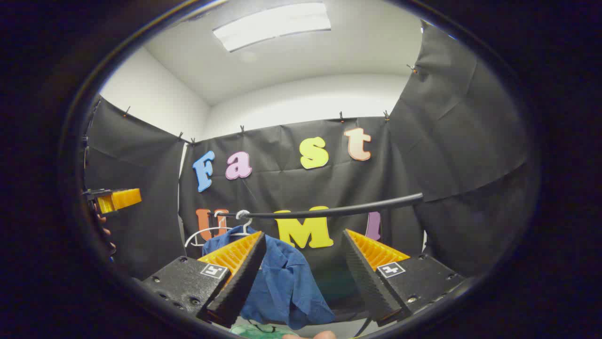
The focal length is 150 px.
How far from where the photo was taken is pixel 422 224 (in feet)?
2.369

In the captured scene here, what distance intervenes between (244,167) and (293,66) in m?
1.800

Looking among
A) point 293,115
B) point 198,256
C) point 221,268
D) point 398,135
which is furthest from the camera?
point 293,115

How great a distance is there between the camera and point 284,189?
943 mm

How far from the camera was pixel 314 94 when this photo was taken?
5.401 ft

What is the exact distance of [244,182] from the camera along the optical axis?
97.2 centimetres

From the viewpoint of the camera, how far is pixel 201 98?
186.6 centimetres

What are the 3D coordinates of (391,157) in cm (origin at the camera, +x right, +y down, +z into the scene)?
(66.2, -13.0, 96.9)

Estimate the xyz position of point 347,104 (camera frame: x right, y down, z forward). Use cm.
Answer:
(52.6, -89.4, 150.8)

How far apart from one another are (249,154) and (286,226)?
0.628 meters

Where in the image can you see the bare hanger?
(196, 233)

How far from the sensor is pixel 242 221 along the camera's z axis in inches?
35.87

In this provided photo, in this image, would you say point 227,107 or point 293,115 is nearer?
point 293,115

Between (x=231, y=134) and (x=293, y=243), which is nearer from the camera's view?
(x=293, y=243)

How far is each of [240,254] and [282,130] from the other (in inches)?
43.51

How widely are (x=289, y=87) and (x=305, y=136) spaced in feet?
4.349

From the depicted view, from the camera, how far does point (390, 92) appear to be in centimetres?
153.6

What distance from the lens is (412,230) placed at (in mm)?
756
